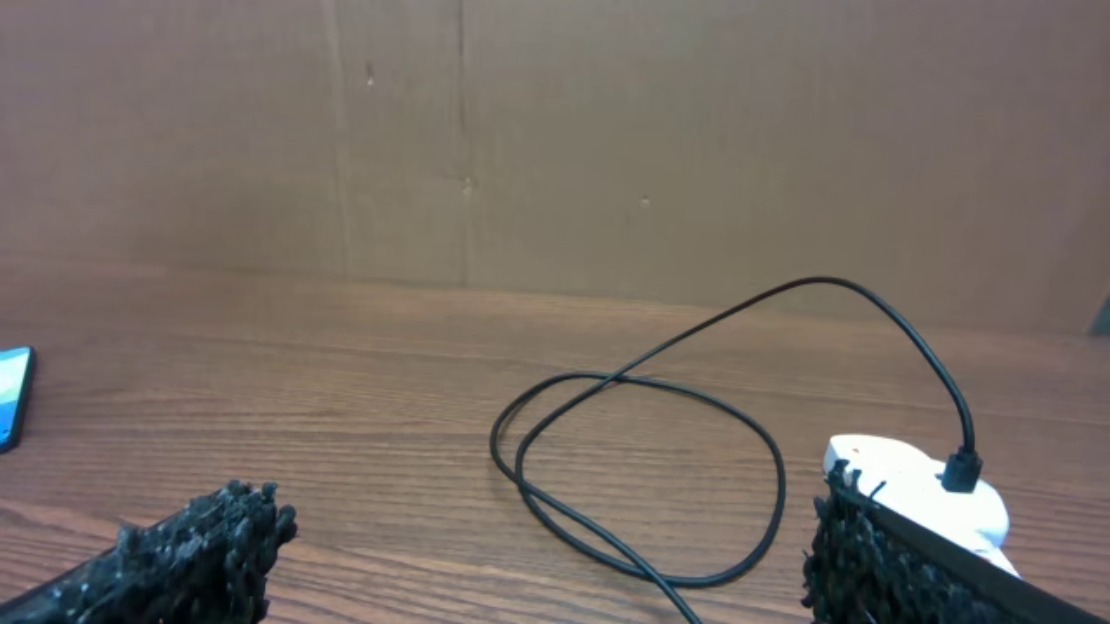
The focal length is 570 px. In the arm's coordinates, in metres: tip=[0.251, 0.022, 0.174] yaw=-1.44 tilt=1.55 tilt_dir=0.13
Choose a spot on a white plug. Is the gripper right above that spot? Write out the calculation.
White plug: at (965, 519)
Where the gripper would land: below the picture
Gap right in the picture ~ 0.207 m
Gap up in the picture ~ 0.132 m
Picture right, in the arm's axes = (cos(yaw), sin(yaw)) = (cos(-1.44), sin(-1.44)) = (0.130, -0.991)
Picture up, in the arm's axes = (-sin(yaw), cos(yaw)) = (0.991, 0.130)
Move = gap right * picture right + gap up * picture up = 0.207 * (0.130, -0.991) + 0.132 * (0.991, 0.130) = (0.158, -0.188) m
Goal = tip + move = (0.251, 0.022) + (0.158, -0.188) = (0.409, -0.166) m
Distance to move = sqrt(0.158**2 + (-0.188)**2) = 0.246 m
Lined up (within 0.02 m)? 0.246 >= 0.02, so no
